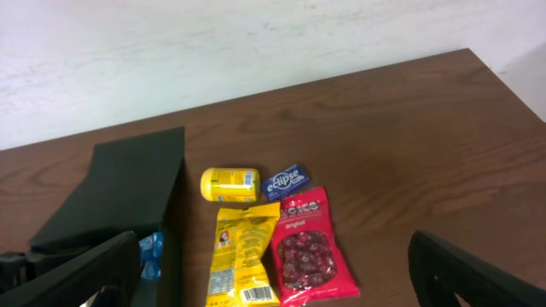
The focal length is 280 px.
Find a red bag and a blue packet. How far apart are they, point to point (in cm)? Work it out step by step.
Red bag: pixel (313, 275), depth ≈ 38.0 cm
Blue packet: pixel (291, 179), depth ≈ 47.5 cm
Offset in the image plane ≈ 12.6 cm
Depth offset = 47.5 − 38.0 = 9.5 cm
Straight-line distance = √(offset in the image plane² + depth offset²) = √(12.6² + 9.5²) = 15.8 cm
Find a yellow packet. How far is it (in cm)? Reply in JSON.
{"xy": [240, 288], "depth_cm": 36.8}
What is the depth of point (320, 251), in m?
0.40
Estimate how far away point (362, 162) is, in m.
0.50
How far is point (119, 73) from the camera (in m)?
0.55
